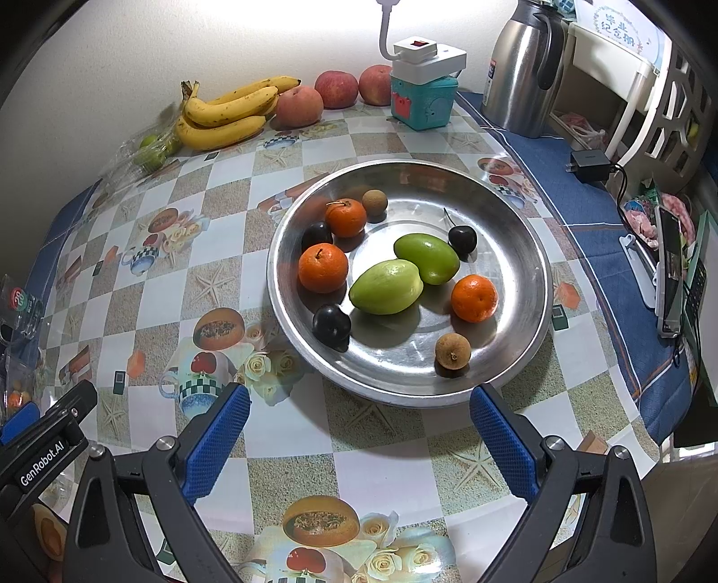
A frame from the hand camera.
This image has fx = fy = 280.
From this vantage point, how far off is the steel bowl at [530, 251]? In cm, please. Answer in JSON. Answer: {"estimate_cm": 20.8}
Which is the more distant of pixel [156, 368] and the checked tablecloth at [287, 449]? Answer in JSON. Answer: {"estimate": "pixel [156, 368]"}
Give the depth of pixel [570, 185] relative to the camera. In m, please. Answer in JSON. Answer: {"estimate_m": 0.288}
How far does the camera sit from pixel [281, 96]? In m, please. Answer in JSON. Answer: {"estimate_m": 0.311}
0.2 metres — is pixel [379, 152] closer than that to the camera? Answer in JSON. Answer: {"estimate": false}
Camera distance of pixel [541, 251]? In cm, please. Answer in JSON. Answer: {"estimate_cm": 19.9}
